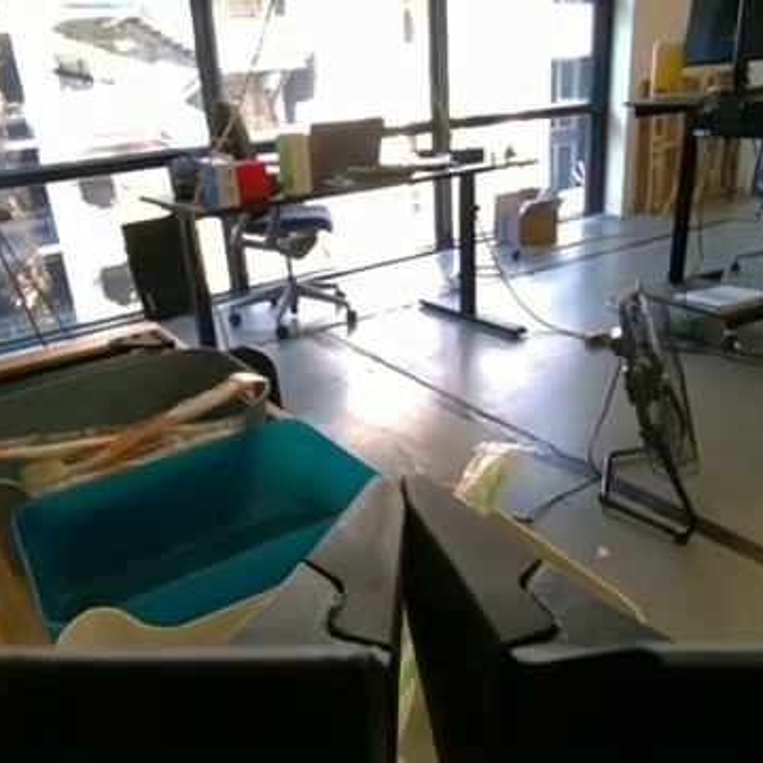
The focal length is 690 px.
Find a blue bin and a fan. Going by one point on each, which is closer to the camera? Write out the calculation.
Blue bin: pixel (172, 539), depth: about 43.8 cm
Fan: pixel (643, 346), depth: about 179.1 cm
Comparison: 43.8 < 179.1
Closer: blue bin
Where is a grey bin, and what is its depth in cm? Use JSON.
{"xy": [121, 393], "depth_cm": 54.4}
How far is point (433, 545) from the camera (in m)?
0.081
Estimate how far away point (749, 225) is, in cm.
374.9
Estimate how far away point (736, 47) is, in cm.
248.2
